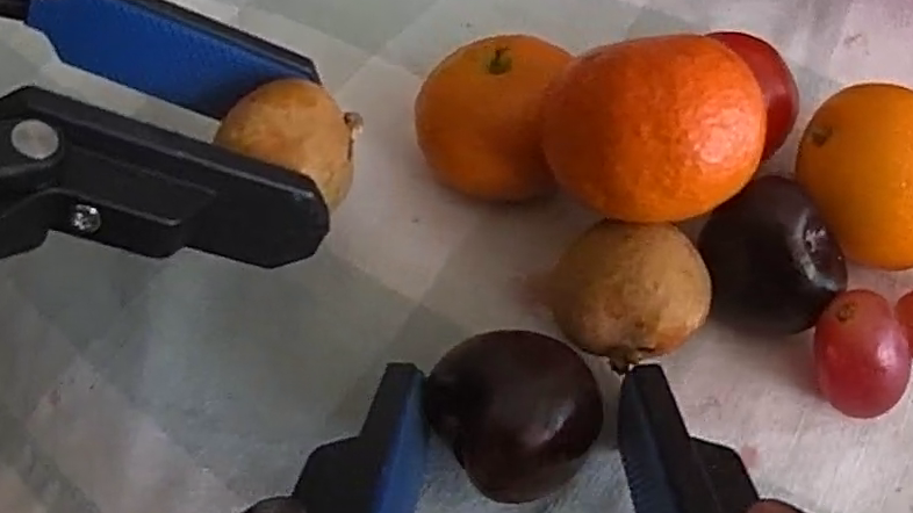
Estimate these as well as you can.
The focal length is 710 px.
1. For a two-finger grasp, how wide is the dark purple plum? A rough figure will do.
1 in
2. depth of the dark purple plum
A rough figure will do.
4 in
